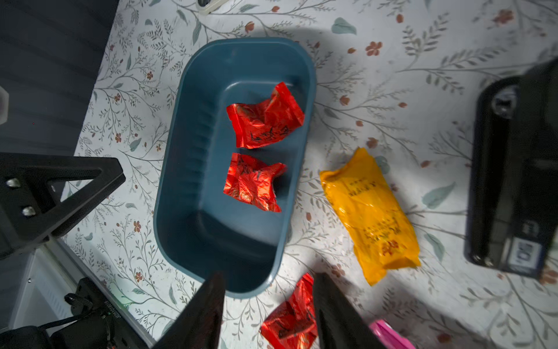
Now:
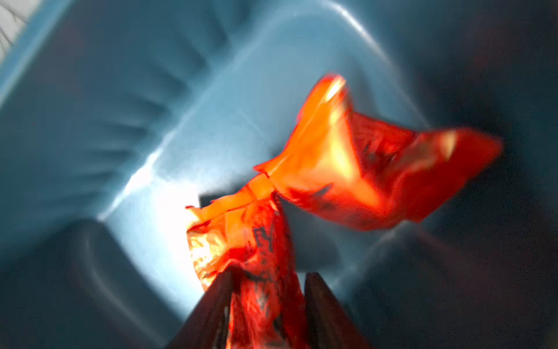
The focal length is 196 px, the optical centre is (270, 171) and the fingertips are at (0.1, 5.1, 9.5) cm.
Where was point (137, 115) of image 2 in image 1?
[196, 154]
